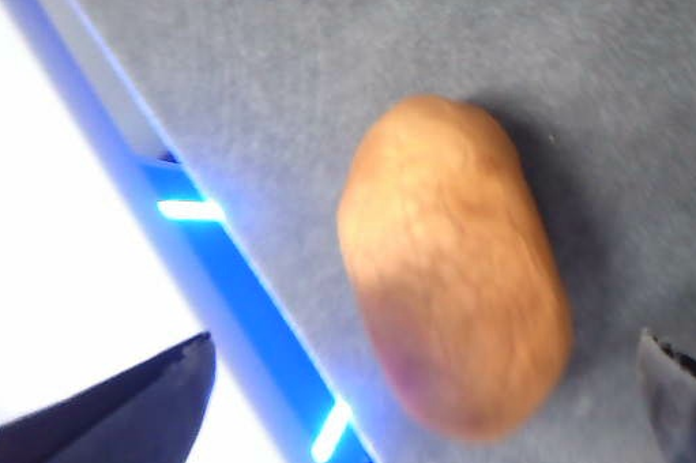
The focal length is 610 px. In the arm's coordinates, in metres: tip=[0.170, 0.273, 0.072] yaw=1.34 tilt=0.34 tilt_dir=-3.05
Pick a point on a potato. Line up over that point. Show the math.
Potato: at (451, 267)
Where the gripper would land: (448, 329)
Error right in the image ≈ 0.001 m
Error up in the image ≈ 0.016 m
Image right, in the arm's axes = (cos(yaw), sin(yaw)) = (cos(1.34), sin(1.34)) = (0.229, 0.973)
Image up, in the arm's axes = (-sin(yaw), cos(yaw)) = (-0.973, 0.229)
Move = error right * image right + error up * image up = 0.001 * (0.229, 0.973) + 0.016 * (-0.973, 0.229) = (-0.015, 0.005) m
New position = tip + move = (0.170, 0.273) + (-0.015, 0.005) = (0.155, 0.278) m
Distance to move = sqrt((-0.015)^2 + 0.005^2) = 0.016 m
Lined up before the move (within 0.02 m)? 0.016 < 0.02, so yes
